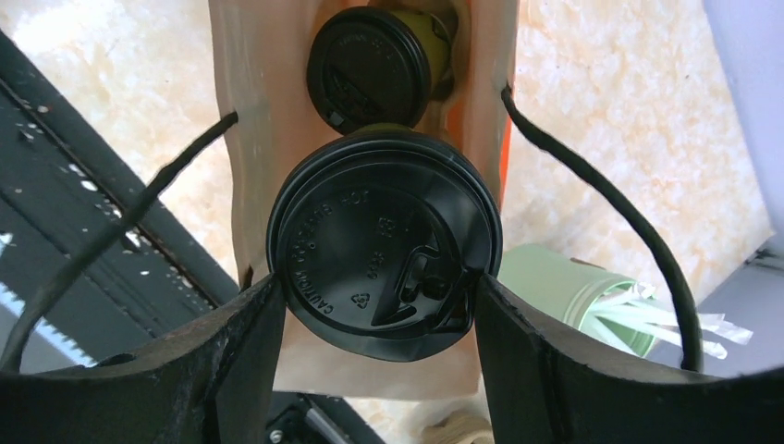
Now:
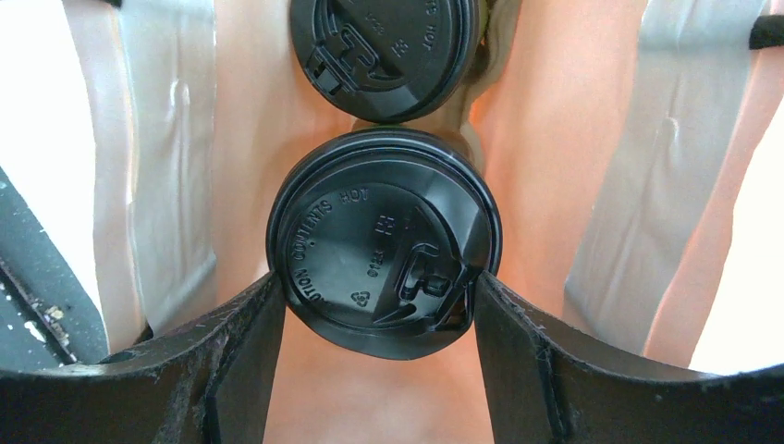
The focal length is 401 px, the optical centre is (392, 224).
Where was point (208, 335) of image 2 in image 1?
on the gripper
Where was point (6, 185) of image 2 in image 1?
[193, 242]
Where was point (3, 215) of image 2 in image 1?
[196, 260]
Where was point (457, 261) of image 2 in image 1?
moved
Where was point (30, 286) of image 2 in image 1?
[219, 299]
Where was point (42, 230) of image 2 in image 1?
[216, 264]
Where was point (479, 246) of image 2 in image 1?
moved
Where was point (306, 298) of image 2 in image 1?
moved
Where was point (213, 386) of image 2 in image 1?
on the gripper
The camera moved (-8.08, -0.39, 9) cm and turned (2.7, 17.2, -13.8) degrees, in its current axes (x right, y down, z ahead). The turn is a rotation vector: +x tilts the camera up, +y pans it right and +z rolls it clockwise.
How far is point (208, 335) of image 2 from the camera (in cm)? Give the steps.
In image 1: it moves with the camera, so can't triangulate
Depth by eye ≈ 8.6 cm
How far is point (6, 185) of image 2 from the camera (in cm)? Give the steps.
In image 1: (193, 242)
Lens distortion: small
With the camera's turn undone = (193, 242) rotated by (-2.7, -17.2, 13.8) degrees = (11, 191)
Disparity in y = 191 − 185 = 6 px, too small to triangulate
Depth by eye ≈ 23.8 cm
